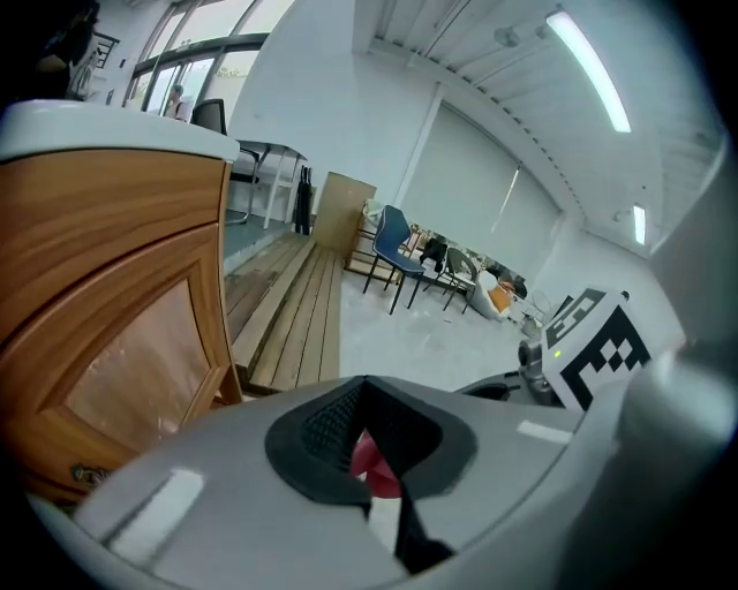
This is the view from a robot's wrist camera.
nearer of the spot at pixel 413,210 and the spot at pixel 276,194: the spot at pixel 276,194
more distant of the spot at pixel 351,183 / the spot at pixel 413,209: the spot at pixel 413,209
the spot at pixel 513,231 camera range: 8 ft
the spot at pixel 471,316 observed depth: 7 ft
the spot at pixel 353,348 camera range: 3 ft
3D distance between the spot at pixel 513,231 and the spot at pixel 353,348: 11 ft
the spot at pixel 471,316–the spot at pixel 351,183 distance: 7 ft
